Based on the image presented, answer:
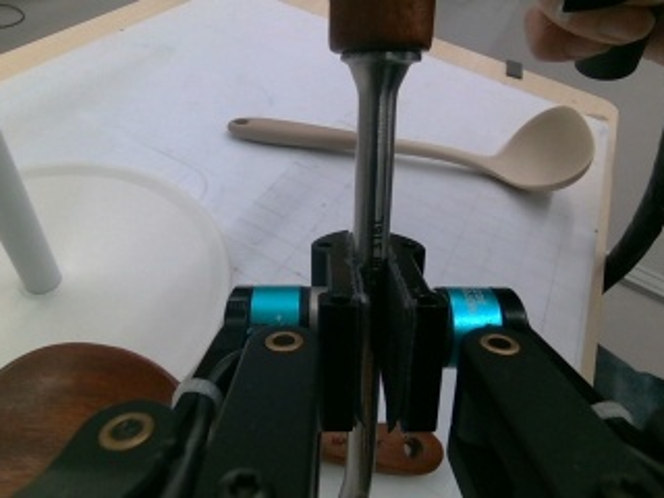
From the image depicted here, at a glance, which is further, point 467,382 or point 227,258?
point 227,258

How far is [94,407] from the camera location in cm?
20.2

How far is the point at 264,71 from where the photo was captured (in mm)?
458

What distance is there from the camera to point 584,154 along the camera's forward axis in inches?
14.09

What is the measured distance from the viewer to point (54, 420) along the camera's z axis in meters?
0.195

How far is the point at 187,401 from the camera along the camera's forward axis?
0.063 m

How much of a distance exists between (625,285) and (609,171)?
1016mm

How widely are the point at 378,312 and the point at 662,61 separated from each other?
0.186m

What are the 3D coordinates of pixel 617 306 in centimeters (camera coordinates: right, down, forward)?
(76.5, 15.3, 122.2)

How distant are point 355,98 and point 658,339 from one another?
115.0cm

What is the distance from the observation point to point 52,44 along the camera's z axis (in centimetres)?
43.1

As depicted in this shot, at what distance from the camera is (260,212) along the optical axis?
0.326m

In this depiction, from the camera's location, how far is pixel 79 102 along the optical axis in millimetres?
378

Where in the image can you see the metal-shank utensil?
(374, 156)

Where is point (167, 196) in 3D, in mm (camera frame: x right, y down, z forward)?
(-114, -37, 308)

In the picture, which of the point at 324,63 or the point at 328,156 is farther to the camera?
the point at 324,63

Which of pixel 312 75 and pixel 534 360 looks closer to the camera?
pixel 534 360

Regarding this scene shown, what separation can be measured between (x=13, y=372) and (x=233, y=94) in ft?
1.010
